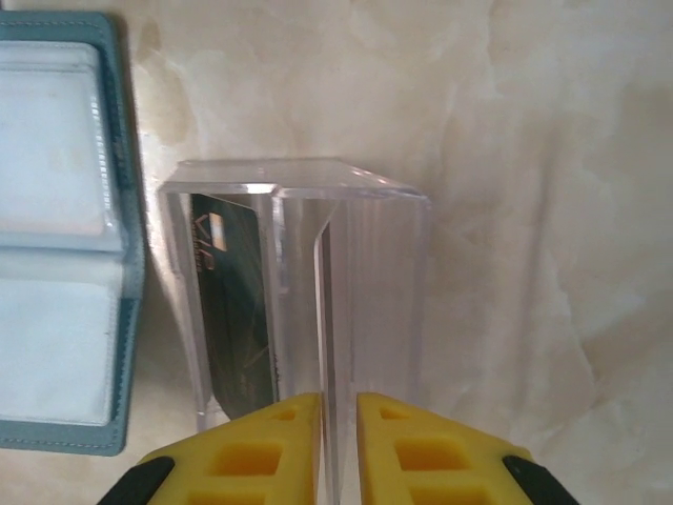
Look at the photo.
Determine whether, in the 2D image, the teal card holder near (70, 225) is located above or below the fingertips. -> above
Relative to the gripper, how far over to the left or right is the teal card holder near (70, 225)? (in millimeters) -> left by 98 millimeters
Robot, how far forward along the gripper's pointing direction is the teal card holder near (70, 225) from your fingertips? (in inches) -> 2.8 inches
